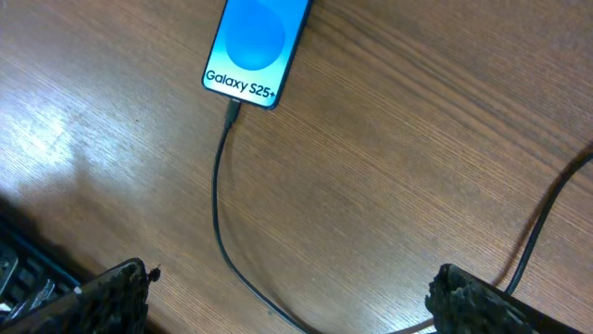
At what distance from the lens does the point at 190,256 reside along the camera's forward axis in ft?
0.948

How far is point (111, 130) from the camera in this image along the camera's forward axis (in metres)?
0.301

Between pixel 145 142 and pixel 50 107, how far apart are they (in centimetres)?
11.9

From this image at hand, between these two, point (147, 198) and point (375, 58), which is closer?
point (375, 58)

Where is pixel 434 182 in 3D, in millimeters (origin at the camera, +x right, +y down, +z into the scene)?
(117, 13, 249)

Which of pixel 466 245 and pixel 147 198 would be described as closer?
pixel 466 245

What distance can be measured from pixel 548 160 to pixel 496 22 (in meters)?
0.118

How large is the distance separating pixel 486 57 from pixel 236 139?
8.71 inches

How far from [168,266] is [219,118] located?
0.153m

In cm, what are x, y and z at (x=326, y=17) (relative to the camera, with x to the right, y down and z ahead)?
(2.9, -13.1, 26.3)

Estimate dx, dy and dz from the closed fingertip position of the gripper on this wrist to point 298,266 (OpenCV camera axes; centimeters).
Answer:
(0.5, 5.5, 17.6)

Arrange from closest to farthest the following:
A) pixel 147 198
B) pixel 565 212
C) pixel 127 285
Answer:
pixel 127 285 < pixel 565 212 < pixel 147 198

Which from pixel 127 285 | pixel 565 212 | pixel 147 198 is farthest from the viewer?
pixel 147 198

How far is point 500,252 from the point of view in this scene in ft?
0.791

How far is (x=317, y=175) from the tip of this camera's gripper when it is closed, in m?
0.175

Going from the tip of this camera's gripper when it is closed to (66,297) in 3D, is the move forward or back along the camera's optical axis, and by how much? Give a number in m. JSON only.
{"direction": "back", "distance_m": 0.028}

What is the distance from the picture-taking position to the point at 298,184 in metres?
0.269

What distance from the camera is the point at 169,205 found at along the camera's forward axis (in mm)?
292

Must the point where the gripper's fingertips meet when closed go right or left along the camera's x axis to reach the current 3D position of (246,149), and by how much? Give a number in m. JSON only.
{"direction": "left", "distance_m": 0.044}

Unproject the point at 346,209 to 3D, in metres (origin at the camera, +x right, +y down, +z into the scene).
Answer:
(0.045, 0.037, 0.262)

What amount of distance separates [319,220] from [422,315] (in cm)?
11.8

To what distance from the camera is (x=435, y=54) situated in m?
0.248

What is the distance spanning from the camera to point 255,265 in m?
0.278

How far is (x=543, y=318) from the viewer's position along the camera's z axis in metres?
0.061

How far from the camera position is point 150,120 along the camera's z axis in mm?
294

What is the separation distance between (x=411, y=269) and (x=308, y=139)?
0.142 m

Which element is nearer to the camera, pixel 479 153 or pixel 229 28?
pixel 479 153
